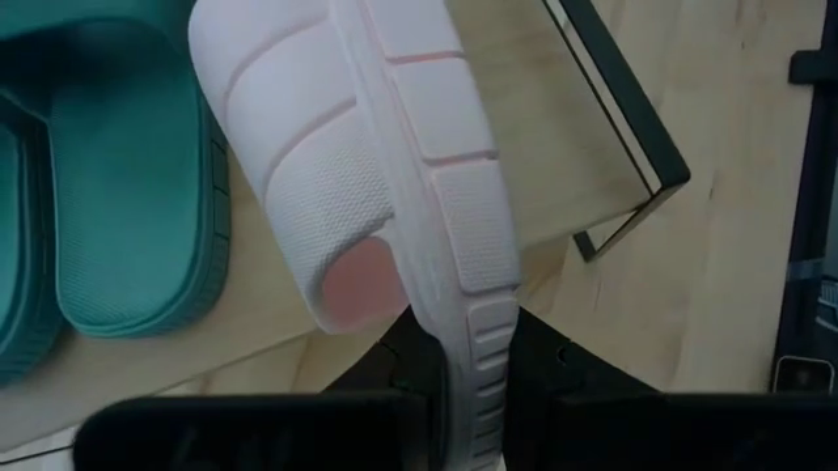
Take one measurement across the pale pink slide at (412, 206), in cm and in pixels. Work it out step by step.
Physical size ≈ 4.5 cm
Opposite edges: (286, 257), (499, 172)
Apparent size = sqrt((499 - 286)^2 + (257 - 172)^2) = 229 px
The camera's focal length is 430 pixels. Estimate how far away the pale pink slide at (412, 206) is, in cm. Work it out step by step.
Depth = focal length * physical size / apparent size = 430 * 4.5 / 229 = 8.4 cm
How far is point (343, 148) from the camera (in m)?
0.076
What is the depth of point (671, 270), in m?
0.316
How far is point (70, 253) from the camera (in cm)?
19.7
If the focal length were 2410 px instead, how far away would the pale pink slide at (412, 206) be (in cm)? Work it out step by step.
Depth = focal length * physical size / apparent size = 2410 * 4.5 / 229 = 47.4 cm
